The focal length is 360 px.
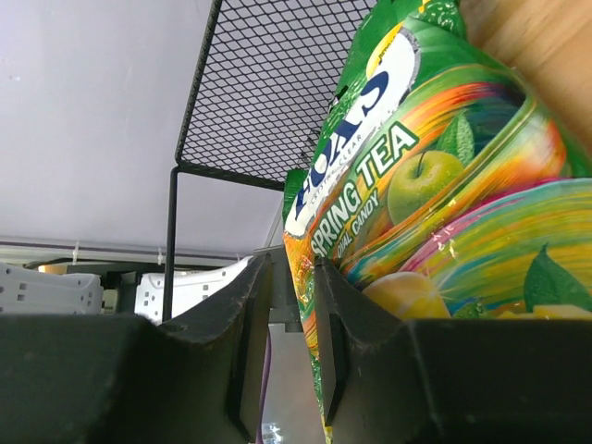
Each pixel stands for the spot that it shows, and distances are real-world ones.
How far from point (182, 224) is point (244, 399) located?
0.61 meters

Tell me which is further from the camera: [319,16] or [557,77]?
[319,16]

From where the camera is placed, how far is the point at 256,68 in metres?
0.49

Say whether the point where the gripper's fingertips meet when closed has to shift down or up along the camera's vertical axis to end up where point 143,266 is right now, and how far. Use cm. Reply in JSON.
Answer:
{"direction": "down", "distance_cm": 4.0}

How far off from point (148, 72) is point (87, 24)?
0.08 m

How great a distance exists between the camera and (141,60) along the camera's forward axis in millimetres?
457

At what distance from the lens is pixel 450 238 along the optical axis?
8.5 cm

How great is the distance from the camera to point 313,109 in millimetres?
555

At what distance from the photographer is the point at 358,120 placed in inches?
4.74

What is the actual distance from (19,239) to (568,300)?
2.328ft

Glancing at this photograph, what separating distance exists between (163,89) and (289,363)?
1.455 feet

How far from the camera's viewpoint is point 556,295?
69 mm

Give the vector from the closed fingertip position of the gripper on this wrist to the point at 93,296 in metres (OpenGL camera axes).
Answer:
(-0.236, -0.070, -0.272)

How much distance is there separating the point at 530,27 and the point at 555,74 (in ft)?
0.06

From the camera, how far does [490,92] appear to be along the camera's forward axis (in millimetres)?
87

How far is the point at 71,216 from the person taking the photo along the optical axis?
582mm

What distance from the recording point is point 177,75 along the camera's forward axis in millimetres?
478

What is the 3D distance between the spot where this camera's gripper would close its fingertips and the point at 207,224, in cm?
55.3

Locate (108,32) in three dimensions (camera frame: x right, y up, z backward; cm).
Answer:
(-22.5, 22.5, -42.8)

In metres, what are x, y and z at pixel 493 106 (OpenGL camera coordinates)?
(0.046, 0.027, -0.085)

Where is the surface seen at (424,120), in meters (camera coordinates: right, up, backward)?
(0.034, 0.027, -0.096)

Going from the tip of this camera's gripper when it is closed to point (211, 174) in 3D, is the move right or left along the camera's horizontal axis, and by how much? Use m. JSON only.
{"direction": "left", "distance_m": 0.044}

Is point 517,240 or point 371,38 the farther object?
point 371,38

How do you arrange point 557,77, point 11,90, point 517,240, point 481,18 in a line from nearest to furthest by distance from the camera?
point 517,240 < point 557,77 < point 481,18 < point 11,90

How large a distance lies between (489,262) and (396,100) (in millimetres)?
53

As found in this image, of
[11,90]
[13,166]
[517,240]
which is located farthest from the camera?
[13,166]

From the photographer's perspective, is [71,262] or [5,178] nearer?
[5,178]
